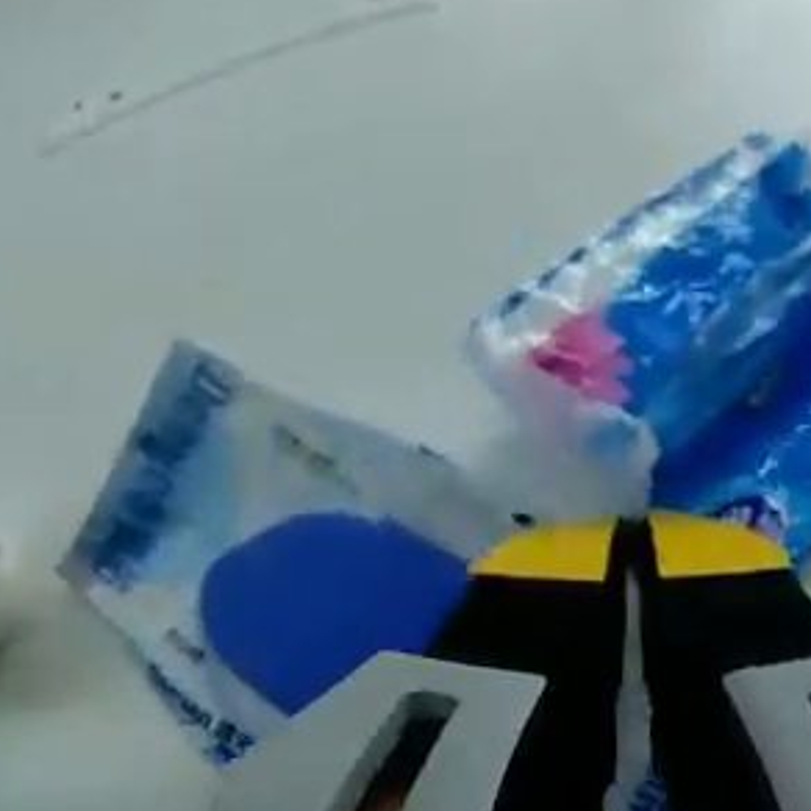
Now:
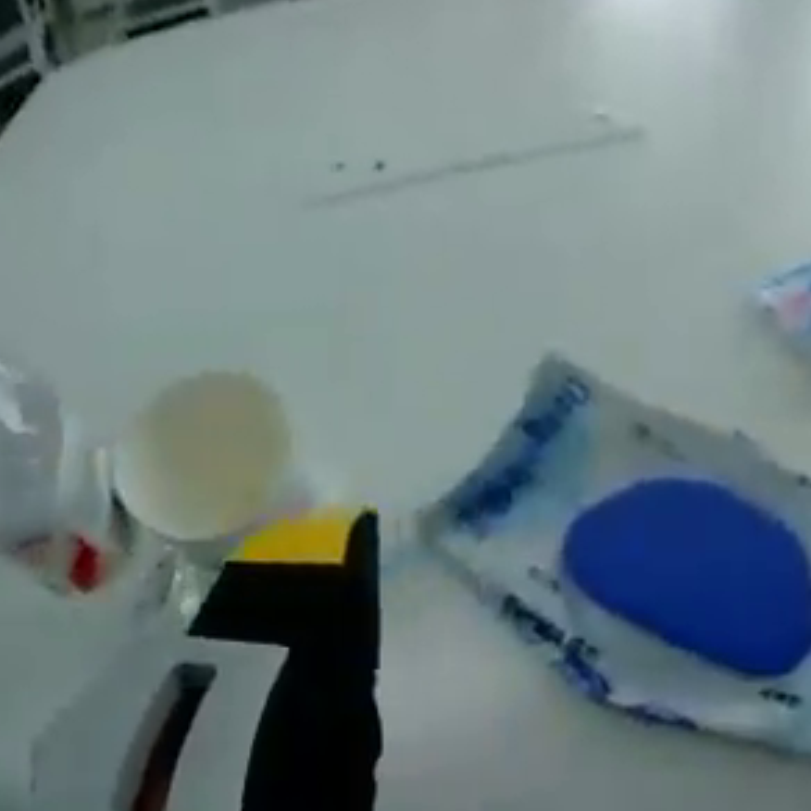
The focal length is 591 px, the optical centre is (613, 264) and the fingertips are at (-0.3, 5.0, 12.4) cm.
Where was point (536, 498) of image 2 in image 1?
[175, 537]
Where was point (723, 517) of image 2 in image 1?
[398, 565]
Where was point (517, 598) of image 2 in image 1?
[159, 669]
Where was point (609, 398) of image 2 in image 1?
[255, 398]
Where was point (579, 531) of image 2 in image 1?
[212, 584]
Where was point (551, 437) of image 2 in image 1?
[187, 454]
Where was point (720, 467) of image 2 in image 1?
[398, 496]
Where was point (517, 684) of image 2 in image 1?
[174, 780]
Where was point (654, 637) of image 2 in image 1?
[295, 722]
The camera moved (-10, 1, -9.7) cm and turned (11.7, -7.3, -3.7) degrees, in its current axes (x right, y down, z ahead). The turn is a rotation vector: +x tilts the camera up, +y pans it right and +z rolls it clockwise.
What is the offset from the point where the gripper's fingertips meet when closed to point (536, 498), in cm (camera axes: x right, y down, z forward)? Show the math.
Same point in image 1: (175, 537)
Lens distortion: too large to triangulate
Depth ≈ 23.2 cm
Right of the camera ≈ -3.2 cm
Down from the camera ≈ 9.7 cm
Offset = (right, down, depth) - fingertips = (-3.2, 9.7, 23.2) - (-0.3, 5.0, 12.4) = (-2.9, 4.7, 10.8) cm
Between the fingers? no
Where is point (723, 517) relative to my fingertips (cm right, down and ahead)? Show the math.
Same point in image 1: (398, 565)
Lens distortion: too large to triangulate
Depth ≈ 23.5 cm
Right of the camera ≈ 4.8 cm
Down from the camera ≈ 10.9 cm
Offset = (right, down, depth) - fingertips = (4.8, 10.9, 23.5) - (-0.3, 5.0, 12.4) = (5.1, 5.9, 11.1) cm
Between the fingers? no
